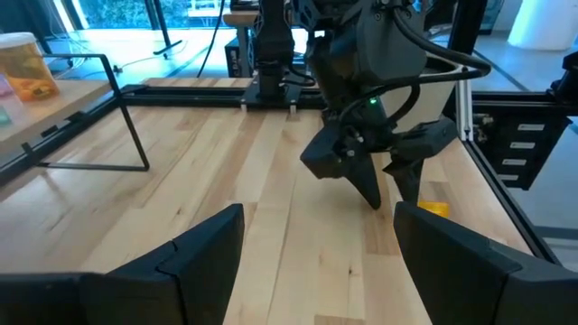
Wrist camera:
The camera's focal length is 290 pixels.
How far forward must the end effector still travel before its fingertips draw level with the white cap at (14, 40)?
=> Counting only the direction the gripper points, the white cap at (14, 40) is ahead of the jaw tips by 0.24 meters.
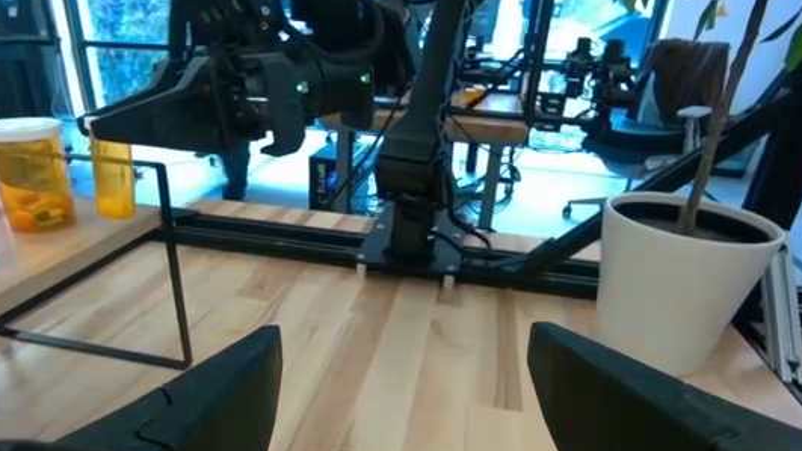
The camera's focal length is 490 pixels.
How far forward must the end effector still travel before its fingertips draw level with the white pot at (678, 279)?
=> Counting only the direction the gripper points, the white pot at (678, 279) is ahead of the jaw tips by 0.25 meters.
